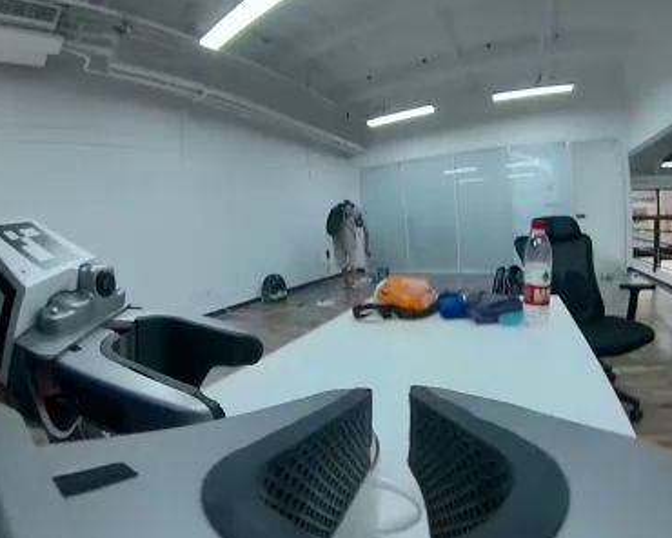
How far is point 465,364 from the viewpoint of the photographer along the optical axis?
43.8cm

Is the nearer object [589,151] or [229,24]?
[229,24]

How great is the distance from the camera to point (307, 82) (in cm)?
447.1

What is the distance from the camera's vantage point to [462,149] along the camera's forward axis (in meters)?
4.751

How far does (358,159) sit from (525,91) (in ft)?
12.930

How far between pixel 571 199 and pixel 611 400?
528.4cm

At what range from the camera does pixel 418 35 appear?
313.6 cm

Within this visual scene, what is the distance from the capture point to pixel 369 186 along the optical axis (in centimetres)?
606.0

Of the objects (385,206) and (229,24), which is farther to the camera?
(385,206)

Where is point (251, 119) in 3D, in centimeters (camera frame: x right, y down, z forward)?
(-141.3, -234.0, 404.9)

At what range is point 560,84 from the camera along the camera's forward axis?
2647 mm

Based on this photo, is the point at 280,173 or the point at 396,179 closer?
the point at 280,173

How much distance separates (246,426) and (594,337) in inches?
60.58

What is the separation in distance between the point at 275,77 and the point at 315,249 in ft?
10.207

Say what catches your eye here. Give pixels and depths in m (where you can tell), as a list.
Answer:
- bottle [540,271]: 0.509 m
- cup handle [396,504]

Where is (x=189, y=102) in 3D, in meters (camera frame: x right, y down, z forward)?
(-2.113, -2.233, 3.341)

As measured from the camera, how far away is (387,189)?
5.778m

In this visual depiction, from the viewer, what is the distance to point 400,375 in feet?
1.474
